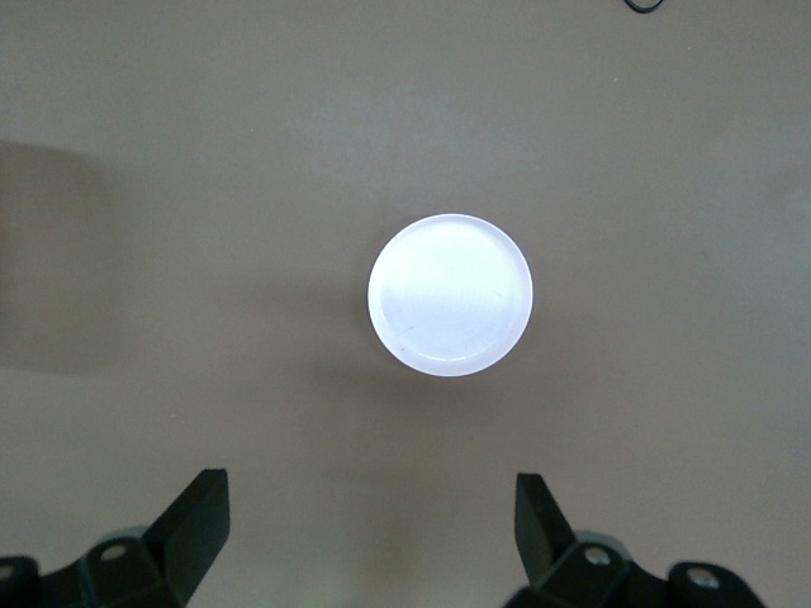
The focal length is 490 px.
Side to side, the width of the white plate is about 184 mm.
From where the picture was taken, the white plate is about 559 mm away.
